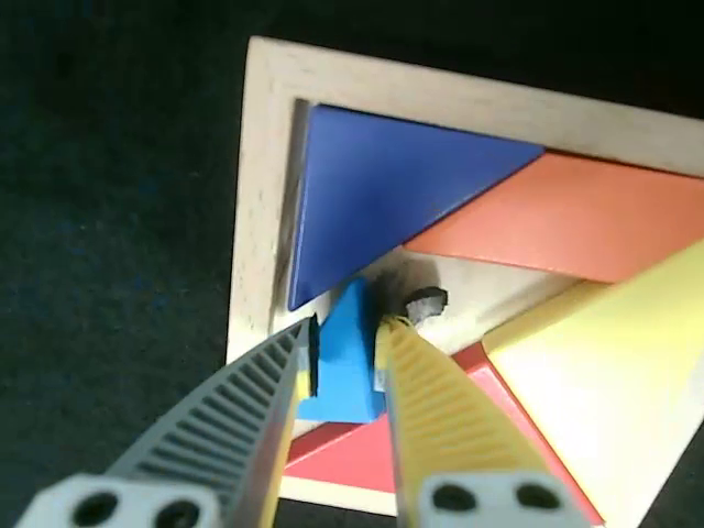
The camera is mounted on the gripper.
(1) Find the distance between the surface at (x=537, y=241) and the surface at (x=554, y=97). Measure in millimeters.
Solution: I'd say 30 mm.
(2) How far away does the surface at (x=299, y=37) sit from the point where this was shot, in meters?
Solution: The depth is 0.098 m.
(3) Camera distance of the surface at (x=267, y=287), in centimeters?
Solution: It's 11.6 cm away.
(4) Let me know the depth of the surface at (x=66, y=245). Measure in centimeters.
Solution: 12.0 cm.
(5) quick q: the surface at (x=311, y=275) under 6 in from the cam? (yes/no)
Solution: yes
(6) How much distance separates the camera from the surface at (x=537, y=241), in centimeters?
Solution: The camera is 10.8 cm from the surface at (x=537, y=241).
